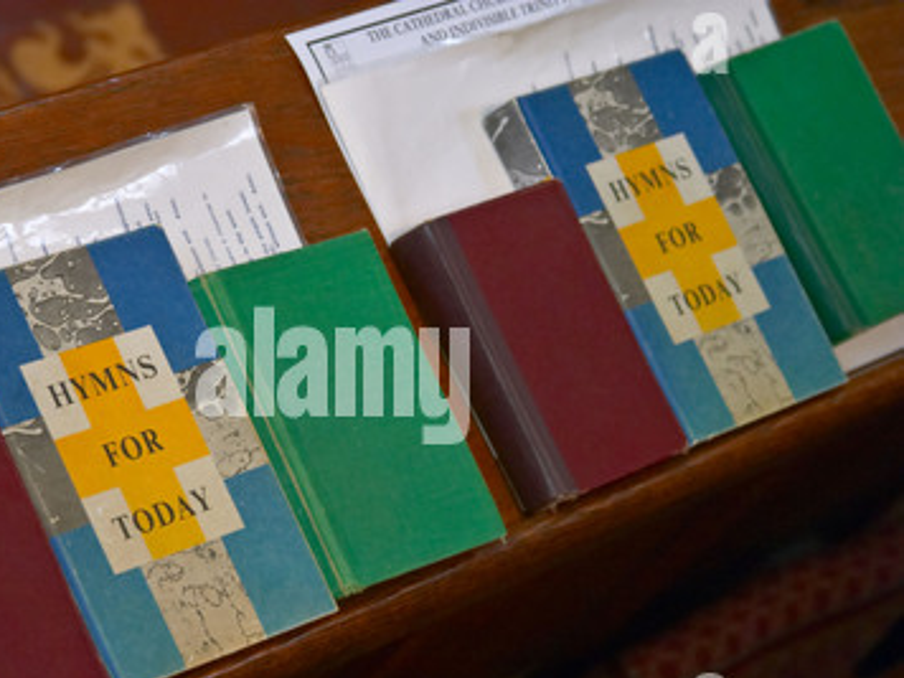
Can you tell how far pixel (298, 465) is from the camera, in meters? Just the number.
0.770
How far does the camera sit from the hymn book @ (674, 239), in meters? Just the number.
0.843
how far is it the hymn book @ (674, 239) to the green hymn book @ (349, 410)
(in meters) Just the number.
0.192
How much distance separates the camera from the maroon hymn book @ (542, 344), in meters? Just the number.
0.805
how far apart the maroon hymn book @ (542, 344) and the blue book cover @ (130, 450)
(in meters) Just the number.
0.202
